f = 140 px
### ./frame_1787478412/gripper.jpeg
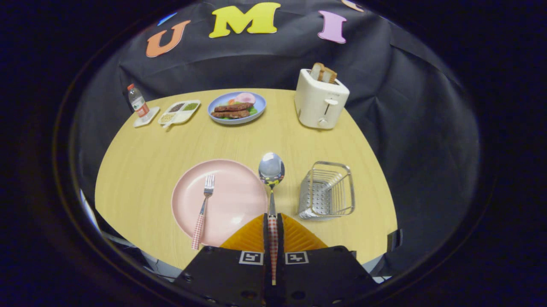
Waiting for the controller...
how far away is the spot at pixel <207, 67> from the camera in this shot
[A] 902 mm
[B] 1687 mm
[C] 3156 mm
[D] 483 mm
D
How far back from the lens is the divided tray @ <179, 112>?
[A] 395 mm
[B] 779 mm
A
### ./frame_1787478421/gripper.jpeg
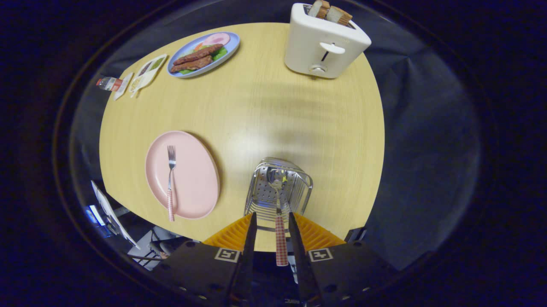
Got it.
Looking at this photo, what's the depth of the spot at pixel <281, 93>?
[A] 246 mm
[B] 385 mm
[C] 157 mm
A
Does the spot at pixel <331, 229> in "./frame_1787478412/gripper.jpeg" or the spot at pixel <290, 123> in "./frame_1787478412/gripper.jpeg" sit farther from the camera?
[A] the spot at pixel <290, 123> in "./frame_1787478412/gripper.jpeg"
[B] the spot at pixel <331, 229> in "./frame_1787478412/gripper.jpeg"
A
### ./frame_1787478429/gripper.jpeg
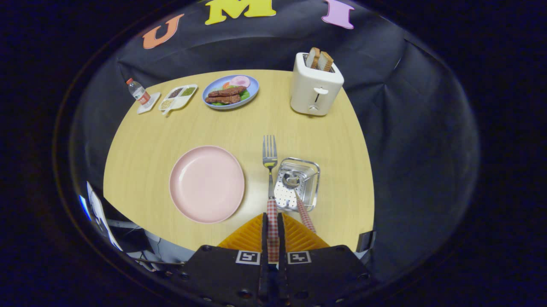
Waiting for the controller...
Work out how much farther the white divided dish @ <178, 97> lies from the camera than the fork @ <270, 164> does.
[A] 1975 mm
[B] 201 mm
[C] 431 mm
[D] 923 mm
B
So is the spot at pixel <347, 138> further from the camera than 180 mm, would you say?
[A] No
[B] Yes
B
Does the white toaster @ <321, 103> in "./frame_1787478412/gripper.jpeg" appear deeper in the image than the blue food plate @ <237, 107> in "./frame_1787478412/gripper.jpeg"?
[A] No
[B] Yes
A
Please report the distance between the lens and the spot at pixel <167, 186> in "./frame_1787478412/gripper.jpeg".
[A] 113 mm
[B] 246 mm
B
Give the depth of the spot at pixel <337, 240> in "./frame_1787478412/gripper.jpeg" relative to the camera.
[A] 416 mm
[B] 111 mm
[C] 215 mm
C
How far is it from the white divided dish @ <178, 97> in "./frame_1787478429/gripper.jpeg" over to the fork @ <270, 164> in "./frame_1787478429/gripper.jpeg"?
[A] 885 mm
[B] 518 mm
B
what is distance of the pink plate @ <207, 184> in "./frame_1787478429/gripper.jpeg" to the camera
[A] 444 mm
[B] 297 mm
B
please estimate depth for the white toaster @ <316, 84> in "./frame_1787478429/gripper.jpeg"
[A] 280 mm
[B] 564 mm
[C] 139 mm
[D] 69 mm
A
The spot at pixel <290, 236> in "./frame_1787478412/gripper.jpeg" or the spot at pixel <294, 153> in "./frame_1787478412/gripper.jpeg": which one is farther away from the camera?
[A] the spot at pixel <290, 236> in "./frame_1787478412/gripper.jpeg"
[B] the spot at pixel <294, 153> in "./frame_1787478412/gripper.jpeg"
B
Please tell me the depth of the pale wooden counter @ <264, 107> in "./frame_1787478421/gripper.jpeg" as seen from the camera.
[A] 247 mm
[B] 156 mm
A
